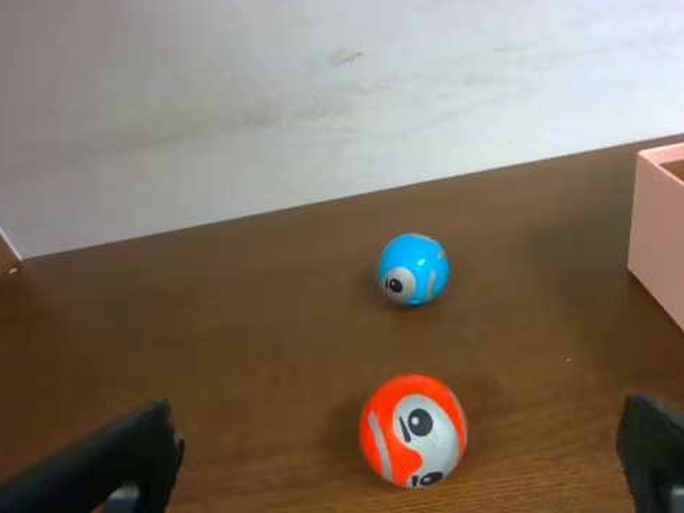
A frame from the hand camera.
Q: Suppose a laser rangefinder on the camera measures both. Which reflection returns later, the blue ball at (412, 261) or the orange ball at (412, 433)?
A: The blue ball.
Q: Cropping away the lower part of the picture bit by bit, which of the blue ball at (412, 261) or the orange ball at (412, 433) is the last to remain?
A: The blue ball.
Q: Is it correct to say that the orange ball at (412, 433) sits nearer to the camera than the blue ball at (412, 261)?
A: Yes.
